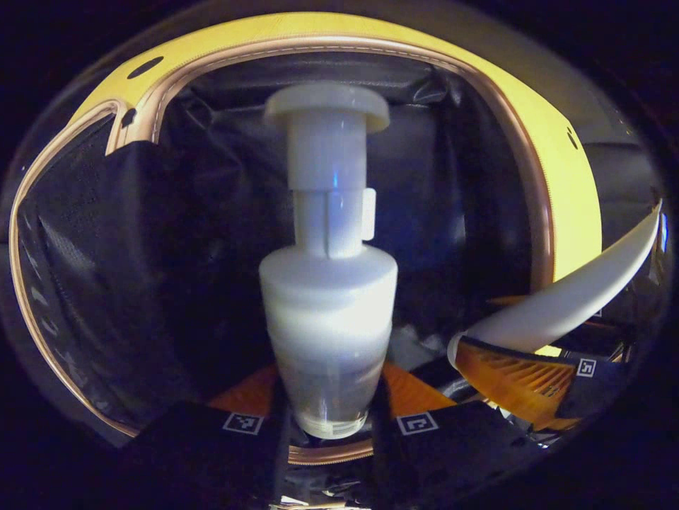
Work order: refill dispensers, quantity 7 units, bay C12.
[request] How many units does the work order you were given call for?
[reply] It calls for 7 units.
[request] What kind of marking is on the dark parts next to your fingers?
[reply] They have small square black-and-white markers, like printed codes.
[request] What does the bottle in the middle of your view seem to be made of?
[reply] It seems to be made of plastic.
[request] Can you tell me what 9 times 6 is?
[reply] It's 54.
[request] farther from camera: point 428,159 or point 358,283?
[reply] point 428,159
[request] Camera-wise, point 421,336 or the white pump bottle seen at 329,305, which is closer?
[reply] the white pump bottle seen at 329,305
[request] quick q: point 428,281 farther from cam than point 363,384? (Y/N)
[reply] Y
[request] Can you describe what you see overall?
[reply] A white bottle with a wide, flat top stands out in the middle, between two orange gripper fingers. Behind it is an open yellow case or bag with a dark lining. On the right, another orange finger is next to a long, curved white object, and the edges of the view are dark.
